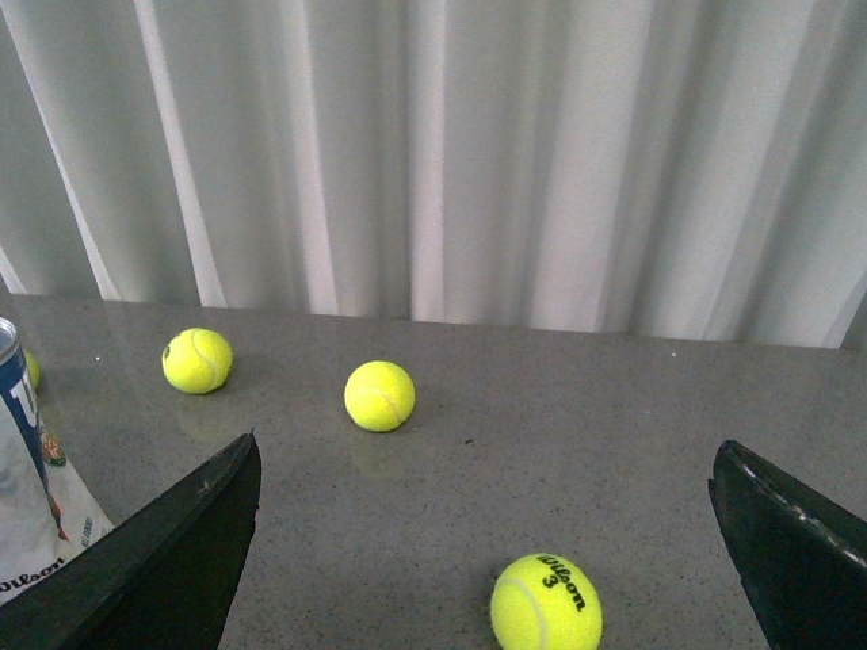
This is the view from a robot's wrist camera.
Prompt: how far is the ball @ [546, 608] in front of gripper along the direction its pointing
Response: About 11.2 cm, forward only.

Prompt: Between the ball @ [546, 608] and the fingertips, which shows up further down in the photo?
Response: In the photo, the ball @ [546, 608] appears further down.

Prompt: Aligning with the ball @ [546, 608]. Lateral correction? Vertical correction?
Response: Slide 5.6 cm to the right and 22.3 cm down.

